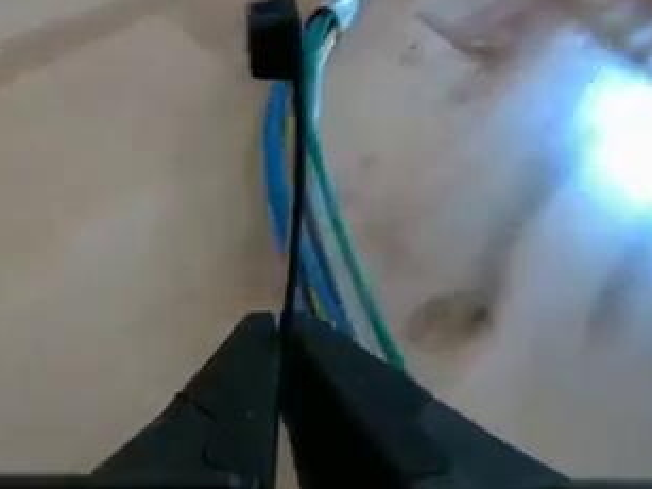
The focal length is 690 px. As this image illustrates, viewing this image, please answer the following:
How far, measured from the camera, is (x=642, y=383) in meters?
0.20

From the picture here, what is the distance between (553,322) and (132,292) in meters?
0.12

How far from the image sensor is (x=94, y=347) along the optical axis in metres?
0.14

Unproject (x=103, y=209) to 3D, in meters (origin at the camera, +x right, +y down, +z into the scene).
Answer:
(-0.053, -0.008, 0.157)

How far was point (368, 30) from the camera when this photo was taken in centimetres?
23.8

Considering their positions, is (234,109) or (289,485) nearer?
(289,485)

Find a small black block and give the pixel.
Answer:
[268,37]

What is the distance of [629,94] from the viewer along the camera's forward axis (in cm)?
28.3

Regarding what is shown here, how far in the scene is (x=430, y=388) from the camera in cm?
17.1

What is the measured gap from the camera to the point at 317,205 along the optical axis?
0.18 m

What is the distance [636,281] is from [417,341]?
0.279ft

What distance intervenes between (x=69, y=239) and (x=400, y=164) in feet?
0.33

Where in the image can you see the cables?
(296,279)

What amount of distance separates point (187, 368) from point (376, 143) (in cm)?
9.5

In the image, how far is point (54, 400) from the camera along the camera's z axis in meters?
0.13

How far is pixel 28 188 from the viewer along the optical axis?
0.495 feet

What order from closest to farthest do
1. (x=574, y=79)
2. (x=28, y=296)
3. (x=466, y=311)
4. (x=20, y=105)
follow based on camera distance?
(x=28, y=296)
(x=20, y=105)
(x=466, y=311)
(x=574, y=79)

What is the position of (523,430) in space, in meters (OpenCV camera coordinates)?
(0.046, 0.044, 0.176)

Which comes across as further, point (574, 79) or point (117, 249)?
point (574, 79)
